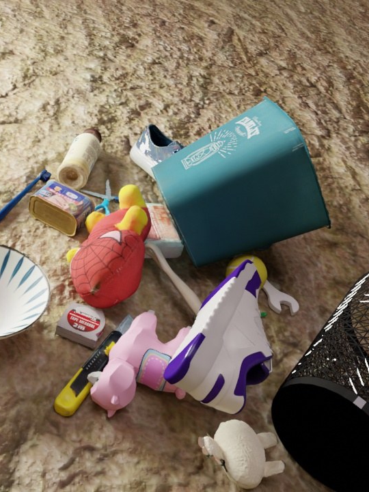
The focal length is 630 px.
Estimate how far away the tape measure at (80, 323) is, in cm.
88.5
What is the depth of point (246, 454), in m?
0.73
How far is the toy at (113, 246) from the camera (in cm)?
94.8
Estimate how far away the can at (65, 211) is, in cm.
105.3
